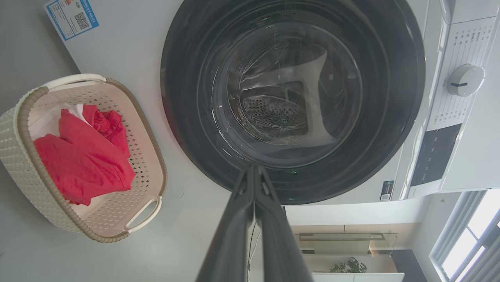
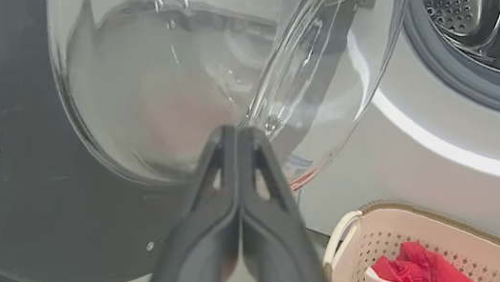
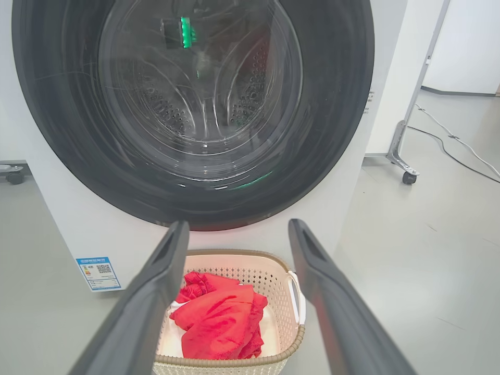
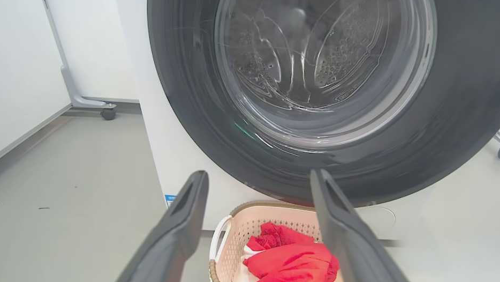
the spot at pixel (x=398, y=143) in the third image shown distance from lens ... 114.0 cm
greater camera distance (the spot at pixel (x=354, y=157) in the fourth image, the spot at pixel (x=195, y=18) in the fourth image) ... the spot at pixel (x=354, y=157) in the fourth image
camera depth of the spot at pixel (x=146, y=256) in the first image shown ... 60.9 cm
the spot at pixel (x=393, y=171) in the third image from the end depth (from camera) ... 60.4 cm
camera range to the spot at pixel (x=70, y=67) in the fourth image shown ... 104.8 cm
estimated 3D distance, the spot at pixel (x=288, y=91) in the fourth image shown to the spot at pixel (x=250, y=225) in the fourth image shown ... 28.2 cm
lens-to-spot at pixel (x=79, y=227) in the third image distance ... 44.8 cm
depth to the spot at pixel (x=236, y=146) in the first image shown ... 42.9 cm
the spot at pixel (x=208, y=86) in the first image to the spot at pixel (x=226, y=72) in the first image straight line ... 4.4 cm
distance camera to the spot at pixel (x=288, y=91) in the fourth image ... 47.3 cm
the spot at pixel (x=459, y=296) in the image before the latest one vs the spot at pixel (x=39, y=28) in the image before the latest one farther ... the spot at pixel (x=459, y=296) in the image before the latest one
